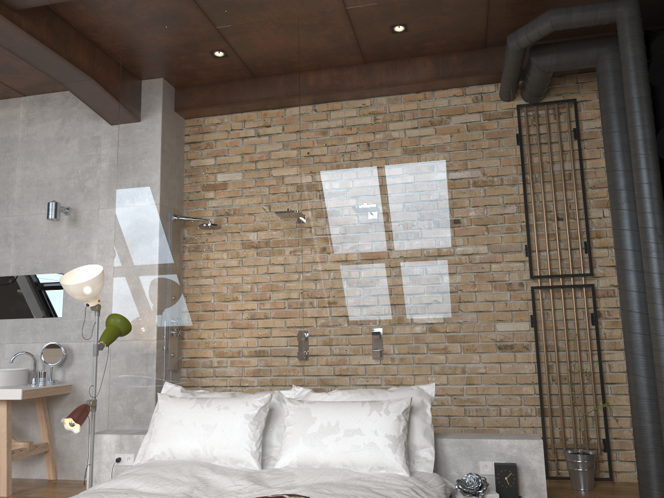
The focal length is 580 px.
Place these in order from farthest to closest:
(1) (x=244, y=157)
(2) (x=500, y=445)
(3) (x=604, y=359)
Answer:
1. (3) (x=604, y=359)
2. (1) (x=244, y=157)
3. (2) (x=500, y=445)

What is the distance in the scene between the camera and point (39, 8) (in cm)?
384

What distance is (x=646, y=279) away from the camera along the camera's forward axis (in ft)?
10.8

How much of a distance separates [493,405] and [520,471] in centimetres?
40

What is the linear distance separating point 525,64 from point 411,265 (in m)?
2.07

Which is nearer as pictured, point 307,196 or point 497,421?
point 497,421

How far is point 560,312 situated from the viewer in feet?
14.2

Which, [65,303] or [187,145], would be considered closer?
[187,145]

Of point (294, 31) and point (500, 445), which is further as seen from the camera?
point (294, 31)

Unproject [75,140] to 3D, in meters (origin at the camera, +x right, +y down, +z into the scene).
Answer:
(-2.29, -0.97, 5.13)

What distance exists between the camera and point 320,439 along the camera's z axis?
301cm

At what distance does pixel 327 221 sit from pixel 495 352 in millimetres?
1348

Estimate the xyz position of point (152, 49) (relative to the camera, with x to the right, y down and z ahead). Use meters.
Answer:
(-1.35, -1.50, 4.34)

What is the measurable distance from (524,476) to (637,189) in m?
1.77

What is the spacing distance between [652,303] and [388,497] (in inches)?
74.3

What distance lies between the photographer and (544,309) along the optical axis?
14.3 feet

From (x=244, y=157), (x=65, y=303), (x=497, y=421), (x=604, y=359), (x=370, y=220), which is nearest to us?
(x=497, y=421)

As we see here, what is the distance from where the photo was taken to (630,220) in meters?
3.76

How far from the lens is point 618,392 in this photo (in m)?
4.24

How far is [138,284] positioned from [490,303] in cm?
241

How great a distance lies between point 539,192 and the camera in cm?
450

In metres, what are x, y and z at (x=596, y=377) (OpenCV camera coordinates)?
(1.94, 0.94, 4.22)

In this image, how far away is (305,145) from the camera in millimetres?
3952
